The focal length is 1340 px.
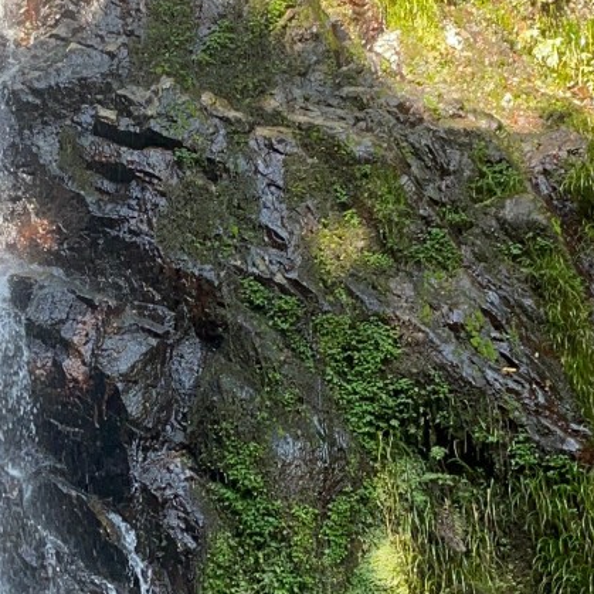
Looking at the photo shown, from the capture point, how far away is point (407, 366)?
396 inches

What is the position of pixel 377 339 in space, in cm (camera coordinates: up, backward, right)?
(-31, -1014, 60)

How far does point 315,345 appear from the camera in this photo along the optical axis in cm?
1020

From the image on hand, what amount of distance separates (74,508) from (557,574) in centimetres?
358

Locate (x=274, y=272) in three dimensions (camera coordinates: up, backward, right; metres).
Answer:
(0.19, -10.43, -0.18)

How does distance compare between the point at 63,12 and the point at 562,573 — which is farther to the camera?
the point at 63,12

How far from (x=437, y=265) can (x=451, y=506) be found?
1.89 m

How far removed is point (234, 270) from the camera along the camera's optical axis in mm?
10446

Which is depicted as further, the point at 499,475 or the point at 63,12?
the point at 63,12

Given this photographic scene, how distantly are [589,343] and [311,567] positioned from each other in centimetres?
264

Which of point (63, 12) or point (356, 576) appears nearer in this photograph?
point (356, 576)

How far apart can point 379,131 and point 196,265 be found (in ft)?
6.38

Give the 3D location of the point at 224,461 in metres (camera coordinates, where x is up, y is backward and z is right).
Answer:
(-1.21, -9.89, -0.54)

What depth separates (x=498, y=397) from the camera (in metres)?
9.87

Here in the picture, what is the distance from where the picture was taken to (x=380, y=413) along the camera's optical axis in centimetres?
996

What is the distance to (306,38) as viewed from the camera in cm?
1179

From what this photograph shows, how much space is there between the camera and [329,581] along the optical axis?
944cm

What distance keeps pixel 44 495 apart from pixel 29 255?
2.12 metres

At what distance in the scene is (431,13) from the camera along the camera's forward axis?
12.1 metres

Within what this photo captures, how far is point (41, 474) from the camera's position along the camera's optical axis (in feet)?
34.3

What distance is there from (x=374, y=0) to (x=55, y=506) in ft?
17.8
